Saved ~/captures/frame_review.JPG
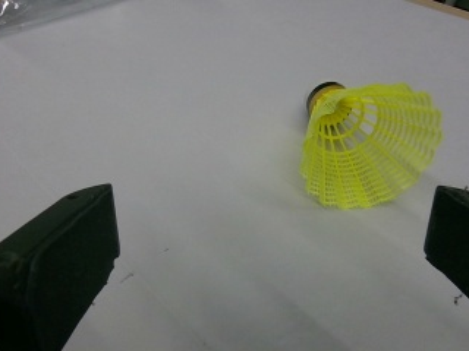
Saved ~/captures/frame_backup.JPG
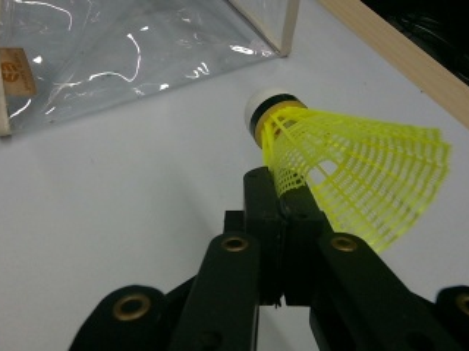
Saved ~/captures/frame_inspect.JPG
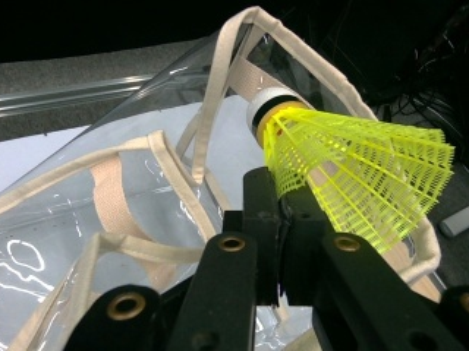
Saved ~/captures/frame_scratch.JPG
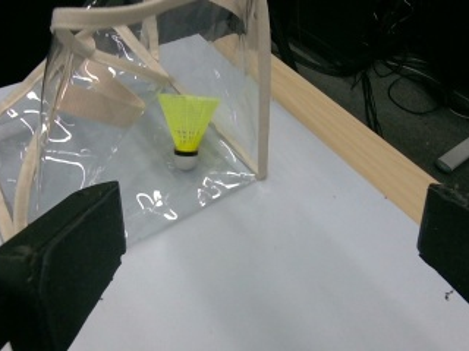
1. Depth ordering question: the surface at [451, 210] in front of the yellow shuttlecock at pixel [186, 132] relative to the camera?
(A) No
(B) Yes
(B)
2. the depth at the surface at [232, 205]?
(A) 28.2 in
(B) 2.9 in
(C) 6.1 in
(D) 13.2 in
(D)
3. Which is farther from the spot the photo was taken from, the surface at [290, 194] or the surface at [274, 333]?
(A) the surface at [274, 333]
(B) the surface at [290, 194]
(B)
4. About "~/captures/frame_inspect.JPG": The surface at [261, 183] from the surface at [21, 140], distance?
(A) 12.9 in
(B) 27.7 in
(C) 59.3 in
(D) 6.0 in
(A)
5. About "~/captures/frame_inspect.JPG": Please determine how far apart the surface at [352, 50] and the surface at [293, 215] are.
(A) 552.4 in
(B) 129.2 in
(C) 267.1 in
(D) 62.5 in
(D)
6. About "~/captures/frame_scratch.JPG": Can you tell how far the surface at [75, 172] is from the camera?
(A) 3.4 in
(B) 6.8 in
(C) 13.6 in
(C)
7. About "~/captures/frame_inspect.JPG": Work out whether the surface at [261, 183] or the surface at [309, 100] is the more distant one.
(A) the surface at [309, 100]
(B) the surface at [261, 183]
(A)
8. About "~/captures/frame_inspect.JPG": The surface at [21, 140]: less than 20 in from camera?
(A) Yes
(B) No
(A)
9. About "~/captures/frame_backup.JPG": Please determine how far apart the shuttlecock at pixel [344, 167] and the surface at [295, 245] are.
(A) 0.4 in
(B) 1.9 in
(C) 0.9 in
(B)
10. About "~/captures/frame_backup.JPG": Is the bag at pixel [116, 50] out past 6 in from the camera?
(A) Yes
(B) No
(A)
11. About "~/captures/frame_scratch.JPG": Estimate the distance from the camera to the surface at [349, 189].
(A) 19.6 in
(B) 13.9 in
(B)
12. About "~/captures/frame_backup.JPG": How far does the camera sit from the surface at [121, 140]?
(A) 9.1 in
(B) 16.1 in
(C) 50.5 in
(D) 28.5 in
(A)
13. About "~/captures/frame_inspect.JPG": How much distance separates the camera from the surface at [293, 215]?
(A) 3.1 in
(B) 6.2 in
(A)
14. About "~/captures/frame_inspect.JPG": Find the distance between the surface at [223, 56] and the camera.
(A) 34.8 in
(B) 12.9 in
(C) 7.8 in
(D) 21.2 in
(C)
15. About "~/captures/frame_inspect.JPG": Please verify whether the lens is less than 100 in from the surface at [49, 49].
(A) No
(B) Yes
(B)
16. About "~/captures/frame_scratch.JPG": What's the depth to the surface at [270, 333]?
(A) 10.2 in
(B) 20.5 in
(A)
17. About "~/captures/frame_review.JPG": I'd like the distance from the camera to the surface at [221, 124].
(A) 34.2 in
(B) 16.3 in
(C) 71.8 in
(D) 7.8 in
(D)
